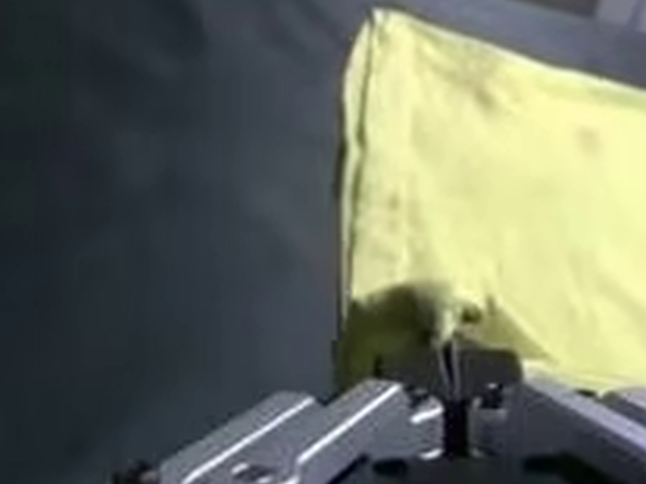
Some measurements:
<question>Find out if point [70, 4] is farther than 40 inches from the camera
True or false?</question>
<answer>False</answer>
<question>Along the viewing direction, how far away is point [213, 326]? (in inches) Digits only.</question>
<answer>11.7</answer>
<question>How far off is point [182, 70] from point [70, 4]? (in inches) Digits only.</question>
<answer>2.5</answer>
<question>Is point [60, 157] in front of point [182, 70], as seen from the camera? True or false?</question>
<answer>True</answer>
